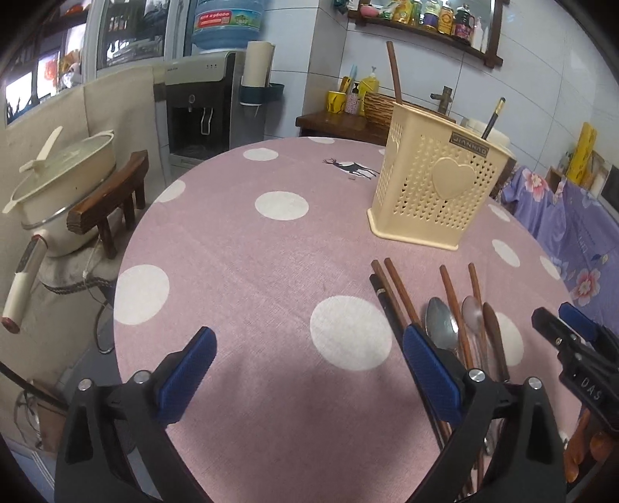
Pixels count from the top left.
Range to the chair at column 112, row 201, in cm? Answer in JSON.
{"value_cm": 27}
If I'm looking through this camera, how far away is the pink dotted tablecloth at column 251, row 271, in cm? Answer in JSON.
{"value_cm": 22}
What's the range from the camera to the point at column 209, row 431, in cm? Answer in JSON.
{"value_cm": 11}
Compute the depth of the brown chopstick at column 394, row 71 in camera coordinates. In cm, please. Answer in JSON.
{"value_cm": 19}
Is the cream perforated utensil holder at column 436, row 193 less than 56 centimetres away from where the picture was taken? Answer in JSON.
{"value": true}
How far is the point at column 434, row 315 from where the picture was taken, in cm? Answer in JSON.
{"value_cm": 18}
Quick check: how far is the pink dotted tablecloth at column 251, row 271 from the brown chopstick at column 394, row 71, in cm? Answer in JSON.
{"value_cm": 27}
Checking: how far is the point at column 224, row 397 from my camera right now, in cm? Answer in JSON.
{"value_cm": 13}
